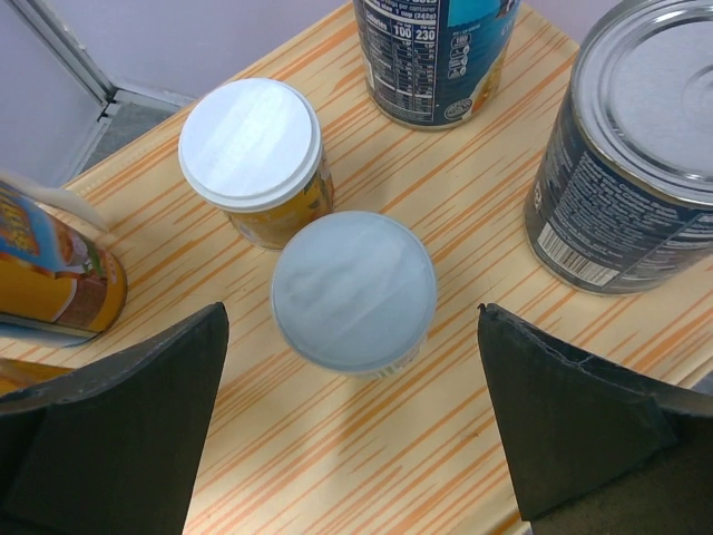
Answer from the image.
[INFO] fingertip approach distance the short can at x=251, y=149: 0.08 metres
[INFO] claw tip to the whiter-lidded can at x=354, y=278 distance: 0.03 metres
[INFO] jaw tip to the blue can at x=435, y=52 distance: 0.14 metres
[INFO] the short can at x=251, y=149 left-right relation to gripper: left
